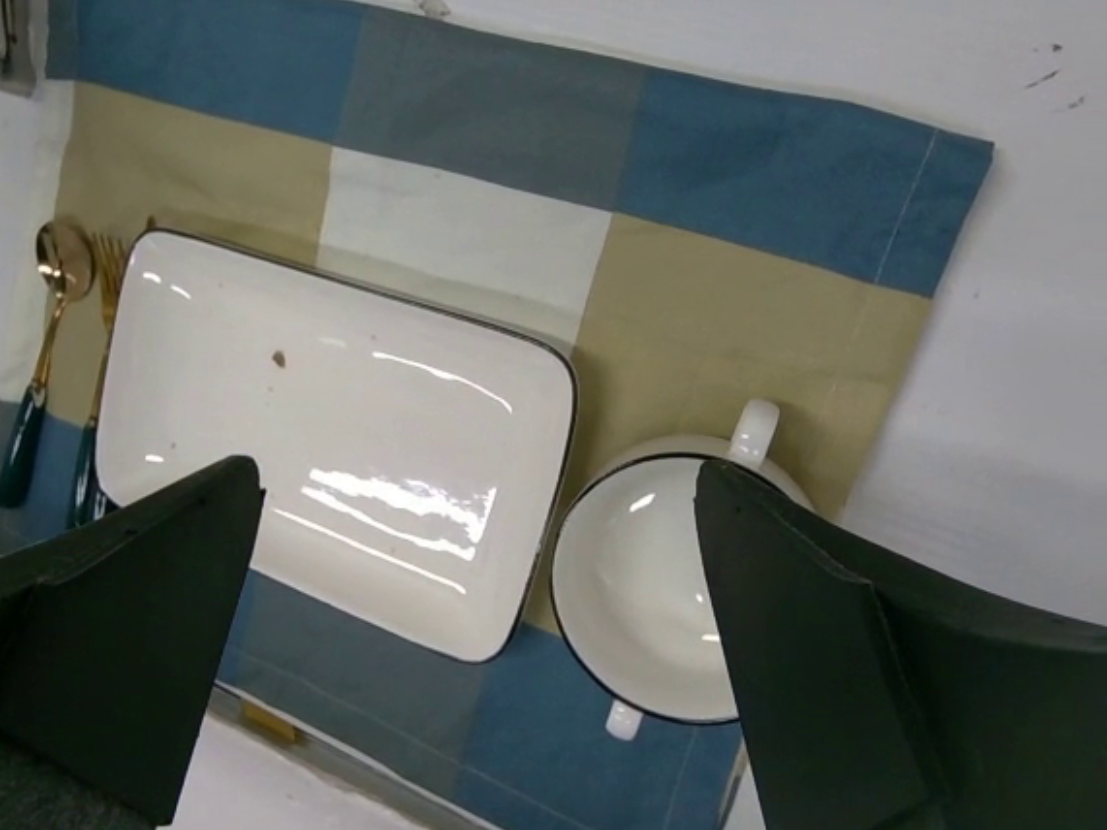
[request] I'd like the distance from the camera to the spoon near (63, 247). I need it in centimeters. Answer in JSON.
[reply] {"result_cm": 42.5}
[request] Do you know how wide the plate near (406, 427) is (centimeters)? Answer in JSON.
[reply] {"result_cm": 15.3}
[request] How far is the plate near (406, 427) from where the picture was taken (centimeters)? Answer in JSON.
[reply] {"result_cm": 36.4}
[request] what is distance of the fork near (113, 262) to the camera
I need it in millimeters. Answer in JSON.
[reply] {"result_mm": 421}
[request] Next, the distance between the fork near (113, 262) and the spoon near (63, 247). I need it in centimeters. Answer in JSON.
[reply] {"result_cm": 3.3}
